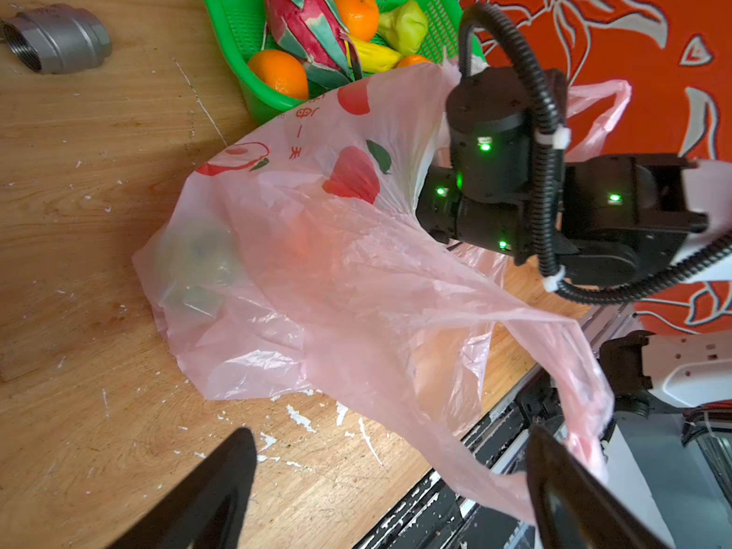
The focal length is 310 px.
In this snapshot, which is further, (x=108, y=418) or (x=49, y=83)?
(x=49, y=83)

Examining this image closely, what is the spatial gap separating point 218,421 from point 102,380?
9.3 centimetres

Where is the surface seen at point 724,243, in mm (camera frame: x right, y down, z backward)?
(180, -14, -145)

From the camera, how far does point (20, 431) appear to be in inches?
9.60

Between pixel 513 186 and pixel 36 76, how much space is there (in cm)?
42.8

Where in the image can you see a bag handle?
[579, 383]

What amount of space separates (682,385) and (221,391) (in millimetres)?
464

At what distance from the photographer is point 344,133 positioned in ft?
0.725

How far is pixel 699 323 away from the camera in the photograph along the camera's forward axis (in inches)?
21.68

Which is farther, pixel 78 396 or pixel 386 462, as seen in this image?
pixel 386 462

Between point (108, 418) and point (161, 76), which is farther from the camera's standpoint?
point (161, 76)

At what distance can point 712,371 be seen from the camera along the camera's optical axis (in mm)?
305

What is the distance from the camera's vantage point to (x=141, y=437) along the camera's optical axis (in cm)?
26.8

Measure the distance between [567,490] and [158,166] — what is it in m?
0.391

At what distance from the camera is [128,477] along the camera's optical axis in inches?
10.21

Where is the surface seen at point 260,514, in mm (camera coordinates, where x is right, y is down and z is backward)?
(-91, 195, -286)

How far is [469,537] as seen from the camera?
0.356 meters

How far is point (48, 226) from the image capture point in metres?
0.281
